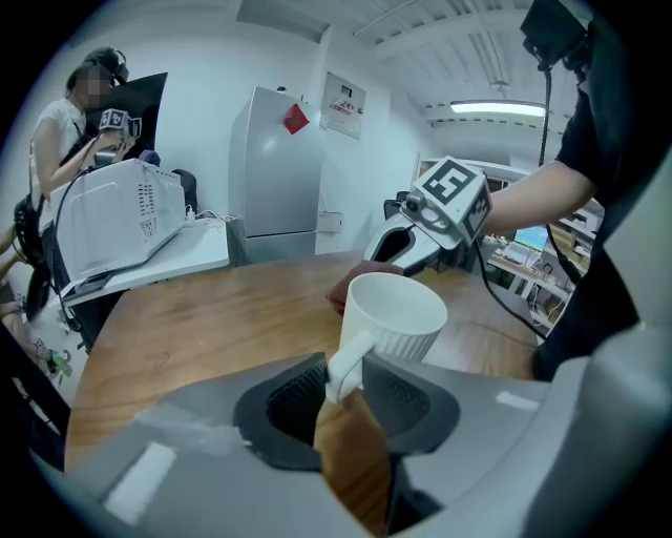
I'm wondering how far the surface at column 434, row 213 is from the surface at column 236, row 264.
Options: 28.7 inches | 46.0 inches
46.0 inches
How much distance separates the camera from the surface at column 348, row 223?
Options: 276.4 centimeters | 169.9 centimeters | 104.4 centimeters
169.9 centimeters
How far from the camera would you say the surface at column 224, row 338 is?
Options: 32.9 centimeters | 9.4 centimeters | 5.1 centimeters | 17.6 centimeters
17.6 centimeters
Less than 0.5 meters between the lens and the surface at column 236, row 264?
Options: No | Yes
No
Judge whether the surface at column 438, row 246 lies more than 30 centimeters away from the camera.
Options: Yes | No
No
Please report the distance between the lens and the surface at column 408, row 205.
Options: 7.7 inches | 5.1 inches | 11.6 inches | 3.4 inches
7.7 inches
